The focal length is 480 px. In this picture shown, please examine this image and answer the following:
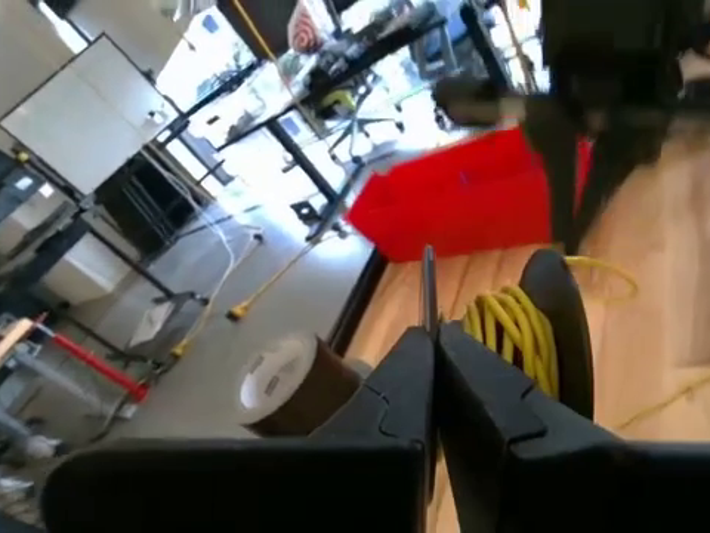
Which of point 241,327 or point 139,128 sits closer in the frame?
point 241,327

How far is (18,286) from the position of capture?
298.5cm

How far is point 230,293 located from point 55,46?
99.80 inches

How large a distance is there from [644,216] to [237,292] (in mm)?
3031

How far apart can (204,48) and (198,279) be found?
1800mm

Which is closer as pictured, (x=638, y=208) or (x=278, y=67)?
(x=638, y=208)

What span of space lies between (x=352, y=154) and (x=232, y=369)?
1808 mm

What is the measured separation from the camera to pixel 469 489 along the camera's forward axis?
7.5 cm

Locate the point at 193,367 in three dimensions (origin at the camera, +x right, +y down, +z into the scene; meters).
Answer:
(-0.955, 0.601, 2.881)

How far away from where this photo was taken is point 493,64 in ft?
7.152

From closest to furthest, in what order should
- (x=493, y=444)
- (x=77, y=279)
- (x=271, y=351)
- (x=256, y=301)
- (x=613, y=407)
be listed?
(x=493, y=444) < (x=613, y=407) < (x=271, y=351) < (x=256, y=301) < (x=77, y=279)

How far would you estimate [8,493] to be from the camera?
287.3cm

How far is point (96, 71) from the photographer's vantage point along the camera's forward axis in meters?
3.799

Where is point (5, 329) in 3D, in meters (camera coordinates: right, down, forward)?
(-1.954, 0.353, 2.763)

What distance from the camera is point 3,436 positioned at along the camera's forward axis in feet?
9.813

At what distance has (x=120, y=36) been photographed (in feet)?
12.873

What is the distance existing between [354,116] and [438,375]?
3606mm

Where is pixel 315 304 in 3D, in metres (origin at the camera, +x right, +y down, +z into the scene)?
(-0.200, 0.197, 2.507)

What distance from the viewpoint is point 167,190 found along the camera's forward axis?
4752 mm

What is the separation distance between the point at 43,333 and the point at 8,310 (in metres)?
0.303

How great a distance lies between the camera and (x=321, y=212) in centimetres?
331.1

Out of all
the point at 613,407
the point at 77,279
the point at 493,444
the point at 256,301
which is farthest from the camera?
the point at 77,279
